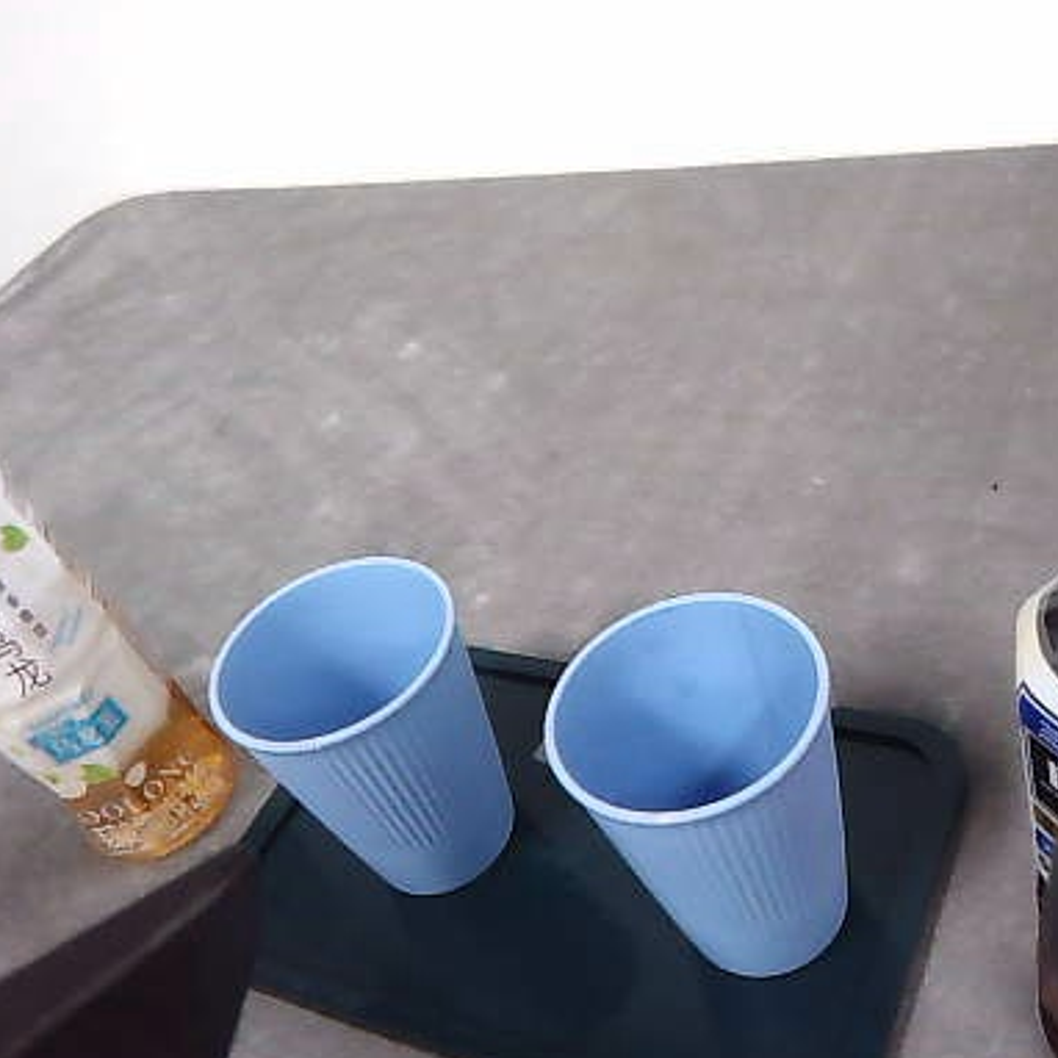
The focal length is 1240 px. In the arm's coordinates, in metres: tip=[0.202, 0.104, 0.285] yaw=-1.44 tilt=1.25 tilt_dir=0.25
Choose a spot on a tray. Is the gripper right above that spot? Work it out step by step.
Tray: at (549, 976)
Spot straight below the gripper: below the image
Error right in the image ≈ -0.117 m
Error up in the image ≈ 0.157 m
Image right, in the arm's axes = (cos(yaw), sin(yaw)) = (cos(-1.44), sin(-1.44)) = (0.130, -0.991)
Image up, in the arm's axes = (-sin(yaw), cos(yaw)) = (0.991, 0.130)
Move = error right × image right + error up × image up = -0.117 × (0.130, -0.991) + 0.157 × (0.991, 0.130) = (0.140, 0.136) m
New position = tip + move = (0.202, 0.104) + (0.140, 0.136) = (0.342, 0.240) m
Length of the move = √(0.140² + 0.136²) = 0.195 m
Lined up (within 0.02 m)? 0.195 ≥ 0.02, so no
